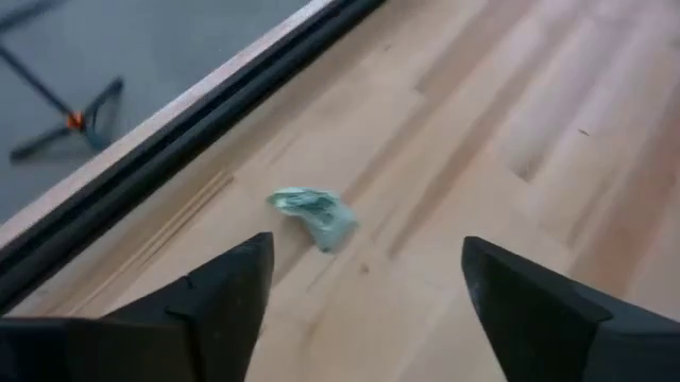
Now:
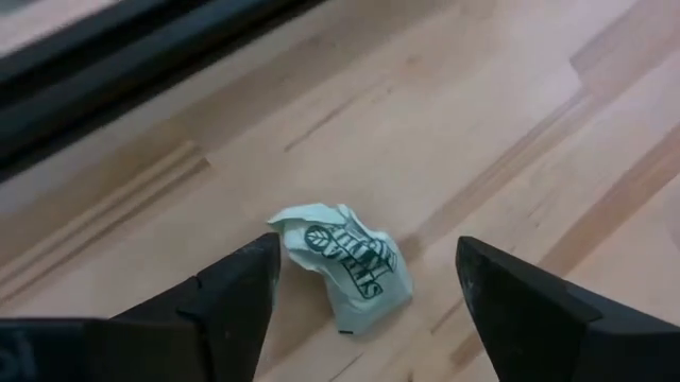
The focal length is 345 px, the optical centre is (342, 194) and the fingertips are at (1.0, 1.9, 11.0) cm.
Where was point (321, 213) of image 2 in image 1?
[294, 190]
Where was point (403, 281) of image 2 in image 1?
[349, 215]
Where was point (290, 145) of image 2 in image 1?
[272, 162]
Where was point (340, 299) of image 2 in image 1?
[315, 228]
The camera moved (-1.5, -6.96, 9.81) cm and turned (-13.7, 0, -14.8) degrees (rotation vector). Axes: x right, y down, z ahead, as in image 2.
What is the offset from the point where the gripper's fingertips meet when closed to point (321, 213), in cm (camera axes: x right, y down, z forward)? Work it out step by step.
Match in image 1: (294, 190)
Lens distortion: small
With the camera's turn undone = (294, 190) rotated by (13.7, 0, 14.8) degrees = (306, 94)
Parallax in y = 94 - 213 = -119 px
Pixels from centre = 94 - 194 = -100 px
Depth = (focal length * move down - pixels from centre * move ahead) / parallax = (345 * (-6.96) - (-100) * 9.81) / (-119) = (-2401.2 - (-981)) / (-119) = -1420.2 / (-119) = 11.9 cm
Right of the camera = (x - centre x) * depth / focal length = (321 - 342) * 11.9 / 345 = -0.7 cm
Down from the camera = (y - centre y) * depth / focal length = (213 - 194) * 11.9 / 345 = 0.7 cm
From the fingertips = (right, down, depth) - fingertips = (-0.7, 0.7, 11.9) - (1.0, 1.9, 11.0) = (-1.7, -1.2, 0.9) cm
Is that point where the fingertips would close? maybe
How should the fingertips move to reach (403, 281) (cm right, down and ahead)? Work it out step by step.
Match in image 1: (349, 215)
Lens distortion: small
With the camera's turn undone = (349, 215) rotated by (13.7, 0, 14.8) degrees = (354, 134)
Parallax in y = 134 - 281 = -147 px
Pixels from centre = 134 - 194 = -60 px
Depth = (focal length * move down - pixels from centre * move ahead) / parallax = (345 * (-6.96) - (-60) * 9.81) / (-147) = (-2401.2 - (-588.6)) / (-147) = -1812.6 / (-147) = 12.3 cm
Right of the camera = (x - centre x) * depth / focal length = (403 - 342) * 12.3 / 345 = 2.2 cm
Down from the camera = (y - centre y) * depth / focal length = (281 - 194) * 12.3 / 345 = 3.1 cm
From the fingertips = (right, down, depth) - fingertips = (2.2, 3.1, 12.3) - (1.0, 1.9, 11.0) = (1.2, 1.2, 1.3) cm
Is that point where the fingertips would close? maybe
